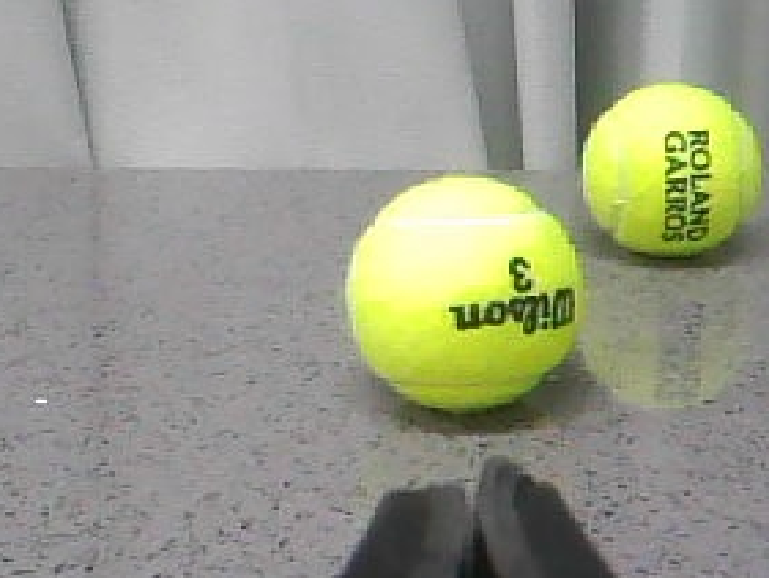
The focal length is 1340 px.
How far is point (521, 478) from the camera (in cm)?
12.1
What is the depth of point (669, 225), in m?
0.506
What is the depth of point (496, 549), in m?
0.105
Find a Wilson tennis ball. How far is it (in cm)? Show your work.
Position in the image: (461, 294)
Endpoints: (381, 212), (544, 375)
Apparent size = sqrt((544 - 381)**2 + (375 - 212)**2) = 231 px
True size ~ 6.5 cm
Depth = focal length * true size / apparent size = 1340 * 6.5 / 231 = 37.7 cm
